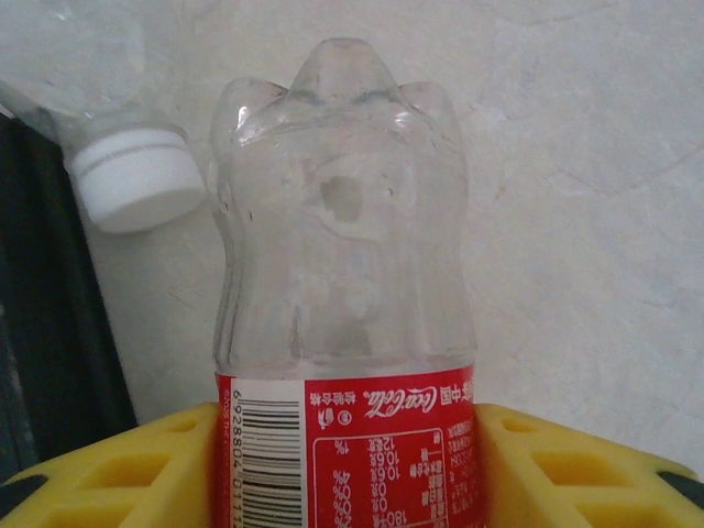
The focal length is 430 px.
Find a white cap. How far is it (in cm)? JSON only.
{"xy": [138, 176], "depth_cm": 10.9}
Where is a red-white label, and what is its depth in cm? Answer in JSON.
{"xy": [365, 451], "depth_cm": 6.8}
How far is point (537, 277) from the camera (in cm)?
13.9
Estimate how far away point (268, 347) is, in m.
0.07
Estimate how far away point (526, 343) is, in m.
0.14
